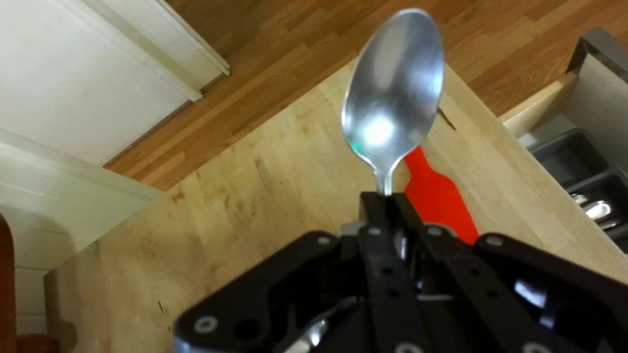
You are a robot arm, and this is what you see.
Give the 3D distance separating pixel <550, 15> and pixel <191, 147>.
5.3ft
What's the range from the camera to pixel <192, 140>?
About 5.9ft from the camera.
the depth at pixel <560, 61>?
It's roughly 4.1ft from the lens.
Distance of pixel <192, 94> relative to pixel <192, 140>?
approx 0.8ft
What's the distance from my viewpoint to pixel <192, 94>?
6.0ft from the camera.
